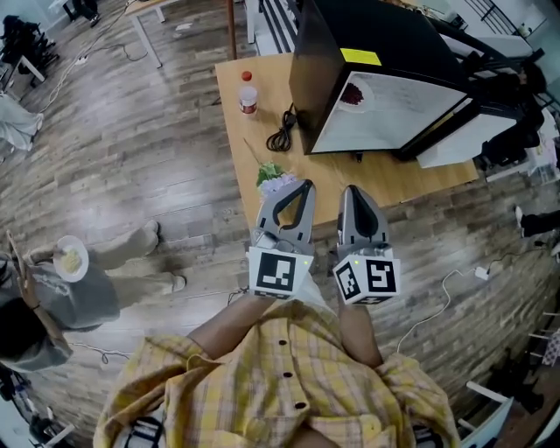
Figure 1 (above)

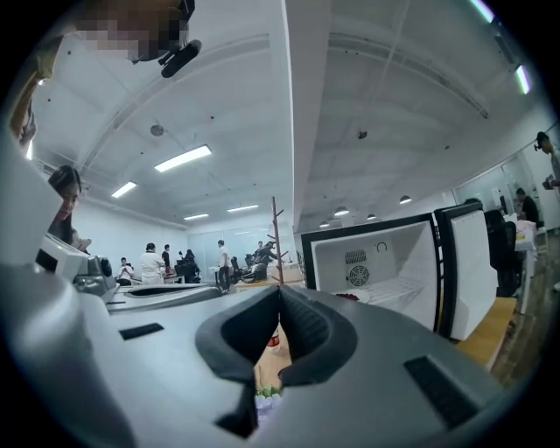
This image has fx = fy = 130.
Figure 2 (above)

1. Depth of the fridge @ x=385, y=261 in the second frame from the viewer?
approximately 0.44 m
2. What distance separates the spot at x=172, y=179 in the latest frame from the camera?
approximately 3.07 m
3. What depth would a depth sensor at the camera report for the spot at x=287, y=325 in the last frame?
approximately 0.09 m
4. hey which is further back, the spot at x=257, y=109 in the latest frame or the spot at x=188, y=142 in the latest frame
the spot at x=188, y=142 in the latest frame
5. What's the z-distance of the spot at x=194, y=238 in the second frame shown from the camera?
approximately 4.83 m
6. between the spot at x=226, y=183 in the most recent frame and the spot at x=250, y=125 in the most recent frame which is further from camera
the spot at x=226, y=183 in the most recent frame
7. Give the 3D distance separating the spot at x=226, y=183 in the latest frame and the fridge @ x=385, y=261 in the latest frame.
approximately 4.19 m
